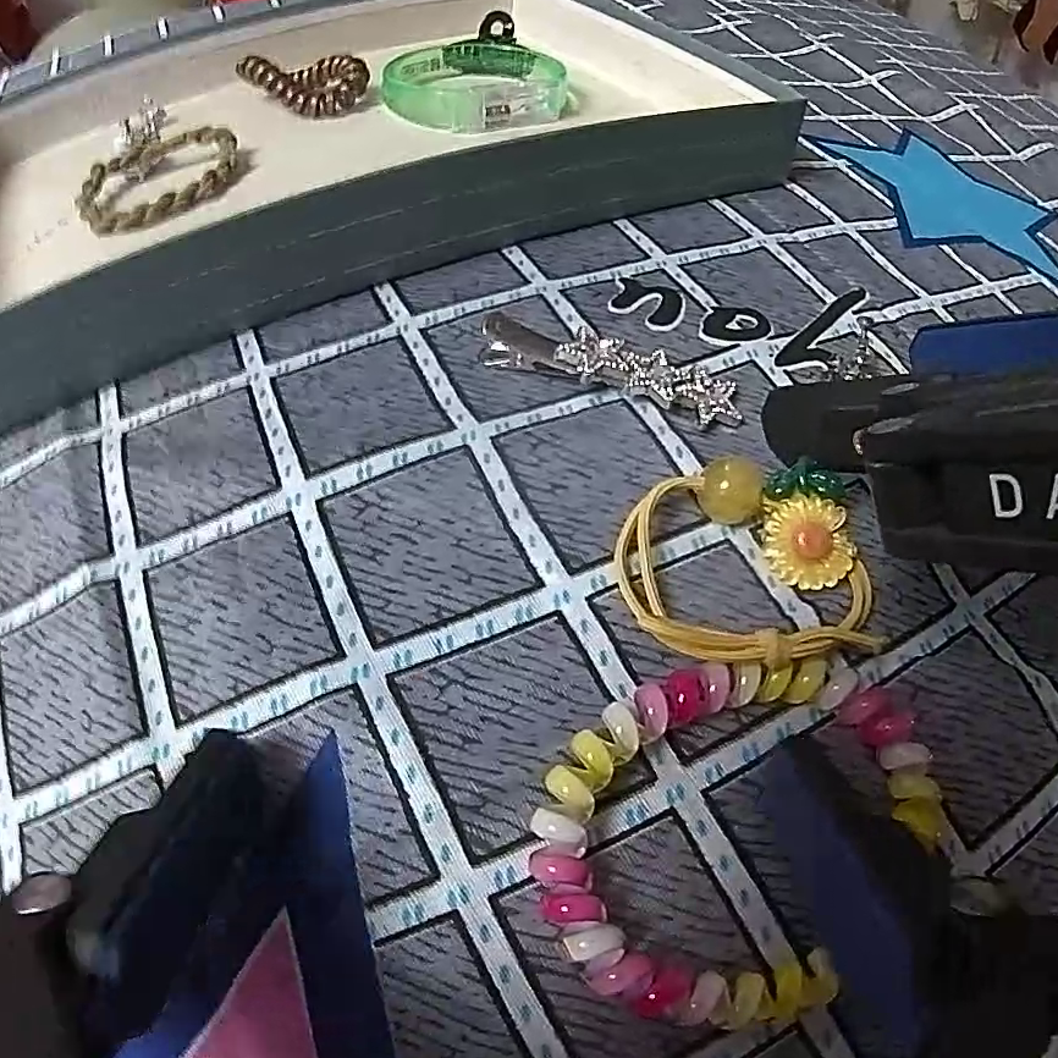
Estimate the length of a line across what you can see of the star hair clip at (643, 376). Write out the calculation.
Physical size: about 6.5 cm
Edge pixels: (482, 328), (734, 403)
Size in the image = sqrt((734 - 482)^2 + (403 - 328)^2) = 263 px
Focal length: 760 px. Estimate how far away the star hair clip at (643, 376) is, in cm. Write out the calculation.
Depth = focal length * physical size / size in the image = 760 * 6.5 / 263 = 18.8 cm
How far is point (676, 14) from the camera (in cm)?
38.0
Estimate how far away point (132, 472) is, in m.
0.157
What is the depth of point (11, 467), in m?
0.159
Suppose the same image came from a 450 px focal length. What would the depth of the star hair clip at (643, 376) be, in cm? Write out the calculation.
Depth = focal length * physical size / size in the image = 450 * 6.5 / 263 = 11.1 cm
